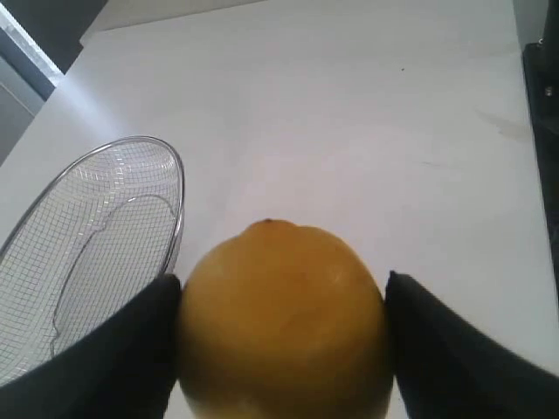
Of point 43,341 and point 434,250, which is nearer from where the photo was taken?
point 434,250

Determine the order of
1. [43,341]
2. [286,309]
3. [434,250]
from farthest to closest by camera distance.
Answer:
[43,341], [434,250], [286,309]

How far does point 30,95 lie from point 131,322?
134.8 cm

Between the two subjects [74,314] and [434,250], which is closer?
[434,250]

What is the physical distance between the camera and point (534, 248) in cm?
35.0

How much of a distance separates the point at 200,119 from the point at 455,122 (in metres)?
0.330

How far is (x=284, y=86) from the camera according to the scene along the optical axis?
59.4 cm

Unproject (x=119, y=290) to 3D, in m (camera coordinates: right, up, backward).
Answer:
(-0.167, -0.106, -0.456)

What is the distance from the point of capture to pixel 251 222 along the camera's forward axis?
0.467 meters

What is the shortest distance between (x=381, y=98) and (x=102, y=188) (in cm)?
35.4

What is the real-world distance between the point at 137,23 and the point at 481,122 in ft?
2.359

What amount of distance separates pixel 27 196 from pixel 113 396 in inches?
25.06

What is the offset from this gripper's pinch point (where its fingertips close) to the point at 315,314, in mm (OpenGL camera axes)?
(6, 5, 28)

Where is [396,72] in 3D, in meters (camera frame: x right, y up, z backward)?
(0.148, 0.149, -0.544)

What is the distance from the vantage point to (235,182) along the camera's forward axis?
0.510 meters

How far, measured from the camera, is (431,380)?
0.288 ft

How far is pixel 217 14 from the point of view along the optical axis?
2.595 feet

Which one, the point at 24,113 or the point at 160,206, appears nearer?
the point at 160,206

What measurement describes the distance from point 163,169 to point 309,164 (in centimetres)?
17.0

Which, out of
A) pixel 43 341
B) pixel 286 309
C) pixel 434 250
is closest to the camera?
pixel 286 309

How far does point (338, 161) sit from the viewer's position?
48.4 centimetres

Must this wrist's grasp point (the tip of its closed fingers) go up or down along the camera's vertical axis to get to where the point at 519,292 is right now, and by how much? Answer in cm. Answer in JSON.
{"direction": "down", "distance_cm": 4.7}

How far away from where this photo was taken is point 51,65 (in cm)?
124.9

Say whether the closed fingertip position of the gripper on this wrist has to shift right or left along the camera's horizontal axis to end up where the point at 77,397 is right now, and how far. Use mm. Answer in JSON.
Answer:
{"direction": "left", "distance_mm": 31}

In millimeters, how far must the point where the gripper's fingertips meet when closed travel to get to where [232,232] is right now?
351

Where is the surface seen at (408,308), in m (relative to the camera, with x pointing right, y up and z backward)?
(0.030, -0.027, -0.099)

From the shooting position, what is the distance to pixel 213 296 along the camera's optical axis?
0.098 meters
